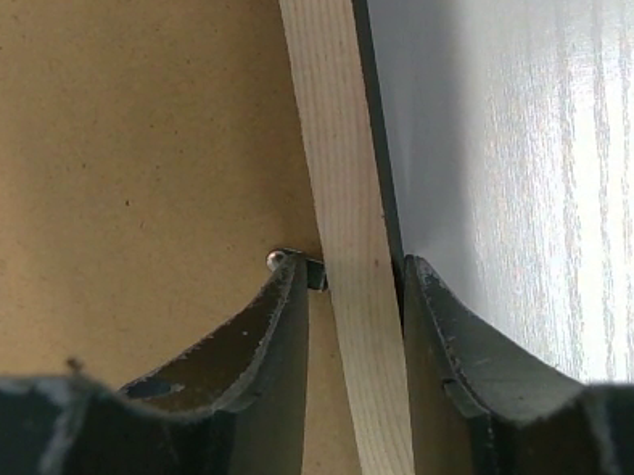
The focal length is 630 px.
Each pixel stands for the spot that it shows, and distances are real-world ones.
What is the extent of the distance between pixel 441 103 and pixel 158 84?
0.069m

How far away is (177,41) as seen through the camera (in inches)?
5.93

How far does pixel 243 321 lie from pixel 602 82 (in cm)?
9.4

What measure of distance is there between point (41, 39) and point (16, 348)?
9.1 cm

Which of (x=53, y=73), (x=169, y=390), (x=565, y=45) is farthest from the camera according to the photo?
(x=53, y=73)

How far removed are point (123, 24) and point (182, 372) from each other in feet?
0.333

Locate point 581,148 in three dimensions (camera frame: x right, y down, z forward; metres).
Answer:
(0.061, -0.020, 0.139)

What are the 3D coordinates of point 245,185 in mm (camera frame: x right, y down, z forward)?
(-18, -13, 158)

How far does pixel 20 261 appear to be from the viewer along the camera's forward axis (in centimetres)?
18.4

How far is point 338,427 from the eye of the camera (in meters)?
0.171

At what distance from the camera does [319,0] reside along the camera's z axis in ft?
0.431

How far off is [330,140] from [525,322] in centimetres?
6.6

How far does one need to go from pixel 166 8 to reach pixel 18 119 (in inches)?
2.05

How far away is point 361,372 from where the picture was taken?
0.158m

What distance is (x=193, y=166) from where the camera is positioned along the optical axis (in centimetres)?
16.0

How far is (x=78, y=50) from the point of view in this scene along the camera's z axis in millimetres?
157

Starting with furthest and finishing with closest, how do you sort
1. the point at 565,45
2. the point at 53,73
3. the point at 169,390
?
the point at 53,73 > the point at 565,45 > the point at 169,390

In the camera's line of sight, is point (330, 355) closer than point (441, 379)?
No

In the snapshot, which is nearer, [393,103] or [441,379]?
[441,379]

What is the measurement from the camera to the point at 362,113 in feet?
0.449

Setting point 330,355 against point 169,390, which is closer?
point 169,390

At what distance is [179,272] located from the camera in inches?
6.71

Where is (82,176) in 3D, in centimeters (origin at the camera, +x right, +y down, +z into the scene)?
(-6.1, -1.6, 16.9)
